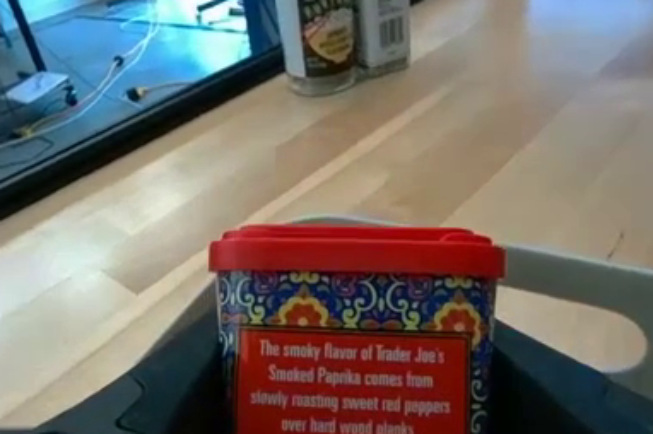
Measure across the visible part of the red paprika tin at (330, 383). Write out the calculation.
True span ≈ 3.6 cm
Opposite edges: (228, 383), (486, 383)
Span in pixels = 486 - 228 = 258 px
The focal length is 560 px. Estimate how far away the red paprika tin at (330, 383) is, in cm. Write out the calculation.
Depth = focal length · true span / span in pixels = 560 · 3.6 / 258 = 7.8 cm
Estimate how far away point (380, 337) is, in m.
0.076
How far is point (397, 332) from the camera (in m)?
0.076
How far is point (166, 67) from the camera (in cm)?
338.2
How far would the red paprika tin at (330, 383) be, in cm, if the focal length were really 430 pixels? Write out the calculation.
Depth = focal length · true span / span in pixels = 430 · 3.6 / 258 = 6.0 cm
